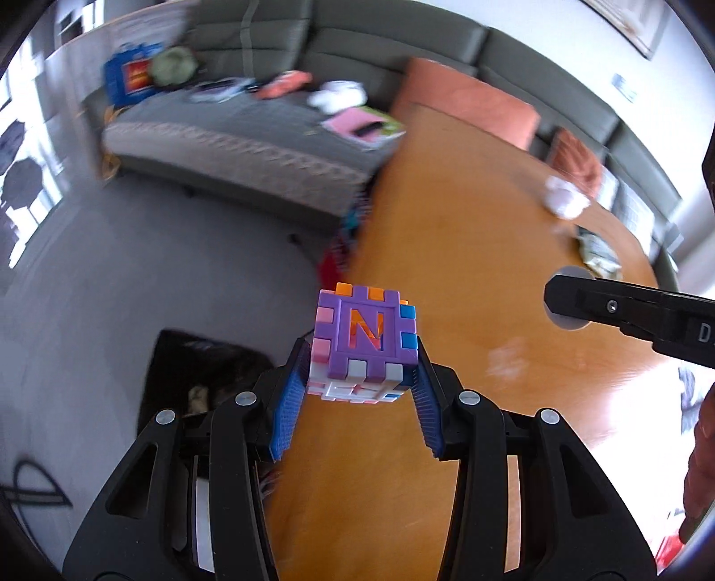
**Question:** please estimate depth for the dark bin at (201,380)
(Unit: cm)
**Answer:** 60.6 centimeters.

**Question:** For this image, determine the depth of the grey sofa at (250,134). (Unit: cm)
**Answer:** 67.0 centimeters.

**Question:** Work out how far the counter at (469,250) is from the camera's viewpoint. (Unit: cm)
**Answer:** 24.4 centimeters.

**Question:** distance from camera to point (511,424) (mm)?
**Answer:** 68 millimeters.

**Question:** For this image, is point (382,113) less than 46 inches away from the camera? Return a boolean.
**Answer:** True

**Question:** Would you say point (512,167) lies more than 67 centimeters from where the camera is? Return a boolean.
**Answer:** False

